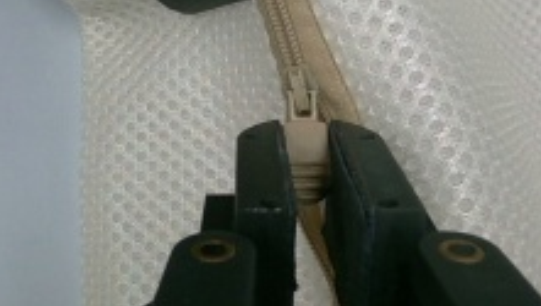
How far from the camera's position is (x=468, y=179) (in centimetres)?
12.0

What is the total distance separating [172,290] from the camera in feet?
0.206

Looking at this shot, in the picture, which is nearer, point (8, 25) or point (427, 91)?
point (427, 91)

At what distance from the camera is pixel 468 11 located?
0.154m

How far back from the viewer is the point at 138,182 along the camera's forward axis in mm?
147

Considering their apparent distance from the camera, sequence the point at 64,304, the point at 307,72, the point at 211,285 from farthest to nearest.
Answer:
the point at 64,304
the point at 307,72
the point at 211,285

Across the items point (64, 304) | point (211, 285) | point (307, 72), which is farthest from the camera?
point (64, 304)

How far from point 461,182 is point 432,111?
0.056 ft

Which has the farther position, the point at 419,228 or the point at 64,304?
the point at 64,304

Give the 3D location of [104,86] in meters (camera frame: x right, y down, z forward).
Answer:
(-0.049, -0.019, 0.153)

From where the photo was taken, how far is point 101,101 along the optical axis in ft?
0.499

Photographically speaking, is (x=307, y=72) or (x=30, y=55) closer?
(x=307, y=72)

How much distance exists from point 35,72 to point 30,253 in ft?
0.168

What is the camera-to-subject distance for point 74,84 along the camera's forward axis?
152 mm

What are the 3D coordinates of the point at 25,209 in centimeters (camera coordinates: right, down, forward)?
(-6.7, 1.5, 14.4)

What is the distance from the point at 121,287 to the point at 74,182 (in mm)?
32

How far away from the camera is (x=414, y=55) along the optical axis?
0.393 feet

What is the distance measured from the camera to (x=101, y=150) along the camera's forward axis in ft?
0.490

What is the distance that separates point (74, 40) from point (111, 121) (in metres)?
0.027

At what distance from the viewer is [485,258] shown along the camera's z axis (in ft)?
0.223

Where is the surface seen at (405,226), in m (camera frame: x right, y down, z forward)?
(0.019, 0.010, 0.074)

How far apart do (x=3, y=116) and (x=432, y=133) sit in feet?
0.379
